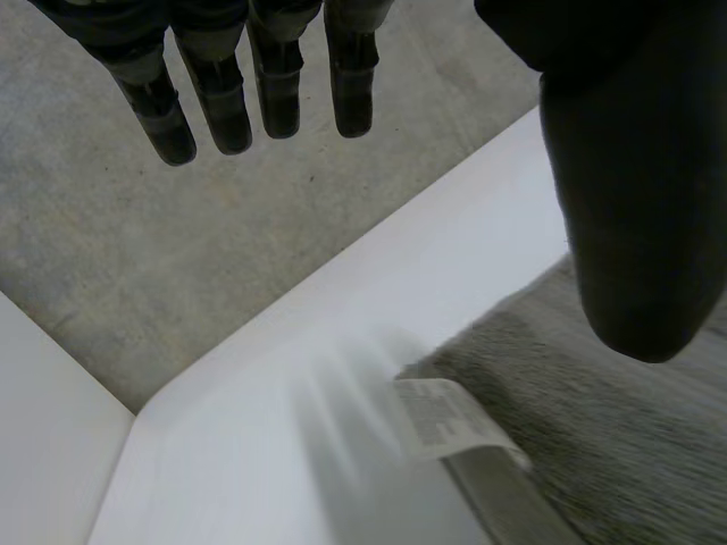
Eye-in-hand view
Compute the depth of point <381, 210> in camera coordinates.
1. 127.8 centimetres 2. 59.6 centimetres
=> 2
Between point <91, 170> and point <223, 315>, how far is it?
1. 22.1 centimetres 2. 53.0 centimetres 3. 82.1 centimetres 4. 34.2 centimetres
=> 1
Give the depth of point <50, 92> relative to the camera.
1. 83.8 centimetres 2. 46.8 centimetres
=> 2
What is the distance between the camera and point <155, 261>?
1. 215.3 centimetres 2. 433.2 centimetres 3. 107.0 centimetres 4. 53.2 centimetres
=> 4
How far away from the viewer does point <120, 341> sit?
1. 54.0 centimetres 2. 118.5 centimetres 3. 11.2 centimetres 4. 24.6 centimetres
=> 1
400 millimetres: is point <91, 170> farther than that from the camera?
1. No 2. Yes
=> 2
